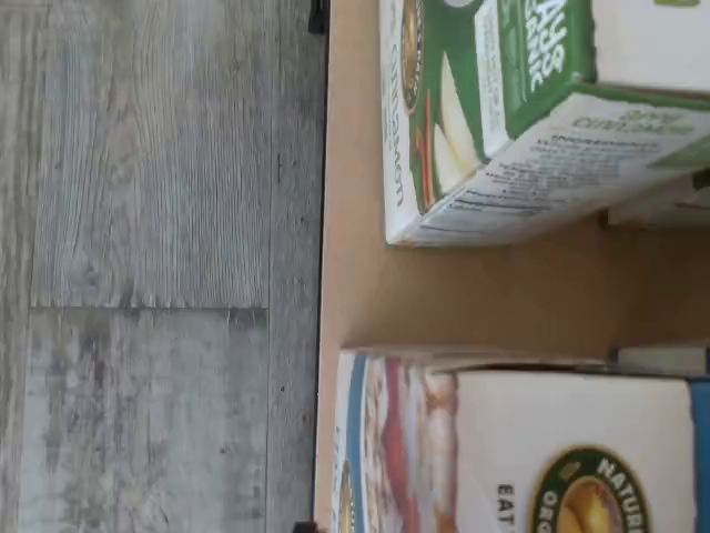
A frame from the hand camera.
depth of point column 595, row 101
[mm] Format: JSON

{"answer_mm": 128}

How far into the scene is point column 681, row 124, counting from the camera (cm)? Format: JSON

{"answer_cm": 13.8}

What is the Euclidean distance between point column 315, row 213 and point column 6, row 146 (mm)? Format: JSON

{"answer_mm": 181}

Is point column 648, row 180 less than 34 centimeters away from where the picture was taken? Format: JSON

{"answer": true}

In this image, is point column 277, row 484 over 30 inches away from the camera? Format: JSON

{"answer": false}

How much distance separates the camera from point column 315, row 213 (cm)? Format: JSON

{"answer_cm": 40.0}

